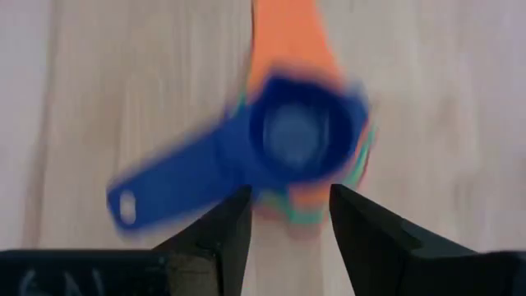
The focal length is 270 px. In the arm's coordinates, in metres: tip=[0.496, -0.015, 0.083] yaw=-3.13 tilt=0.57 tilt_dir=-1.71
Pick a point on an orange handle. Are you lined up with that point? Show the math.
Orange handle: at (287, 41)
Spot straight below the gripper: (269, 198)
Offset right in the image ~ 0.012 m
Offset up in the image ~ 0.117 m
Image right, in the arm's axes = (cos(yaw), sin(yaw)) = (cos(-3.13), sin(-3.13)) = (-1.000, -0.012)
Image up, in the arm's axes = (-sin(yaw), cos(yaw)) = (0.012, -1.000)
Move = offset right * image right + offset up * image up = 0.012 * (-1.000, -0.012) + 0.117 * (0.012, -1.000) = (-0.011, -0.117) m
Target = tip + move = (0.496, -0.015) + (-0.011, -0.117) = (0.485, -0.132) m
Distance to move = sqrt((-0.011)**2 + (-0.117)**2) = 0.118 m
Lined up (within 0.02 m)? 0.118 >= 0.02, so no
